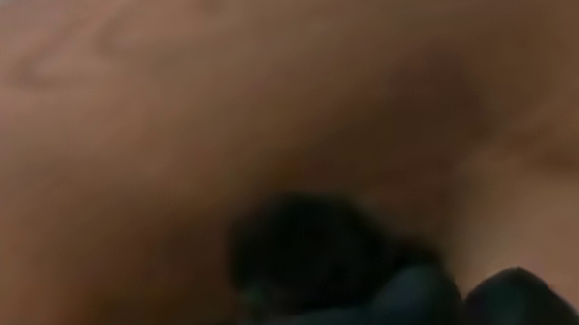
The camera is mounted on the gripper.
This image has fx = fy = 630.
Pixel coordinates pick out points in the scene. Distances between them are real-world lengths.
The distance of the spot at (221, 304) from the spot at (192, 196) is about 4 in.
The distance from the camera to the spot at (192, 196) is 23 in.
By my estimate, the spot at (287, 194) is 22 in from the camera.
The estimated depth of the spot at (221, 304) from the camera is 21 in.
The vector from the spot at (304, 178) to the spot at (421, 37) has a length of 6 in.
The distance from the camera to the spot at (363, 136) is 21 in.
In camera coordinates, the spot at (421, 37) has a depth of 21 in.
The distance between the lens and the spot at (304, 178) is 21 in.
